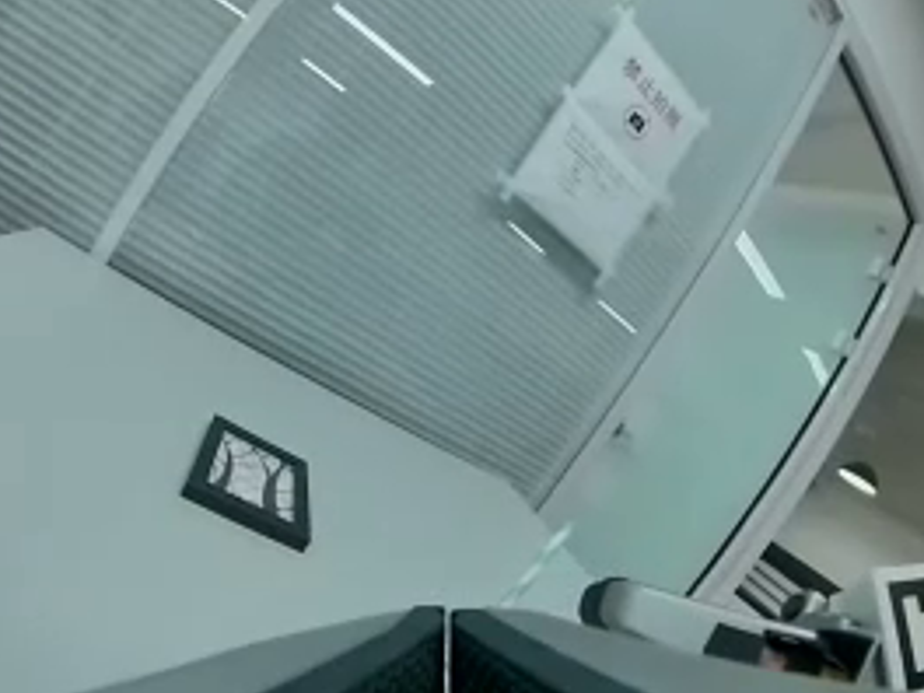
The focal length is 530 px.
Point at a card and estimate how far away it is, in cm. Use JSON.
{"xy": [246, 481], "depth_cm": 45.0}
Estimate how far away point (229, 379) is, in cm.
68.1
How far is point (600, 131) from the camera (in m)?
1.029
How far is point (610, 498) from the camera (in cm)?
158.9
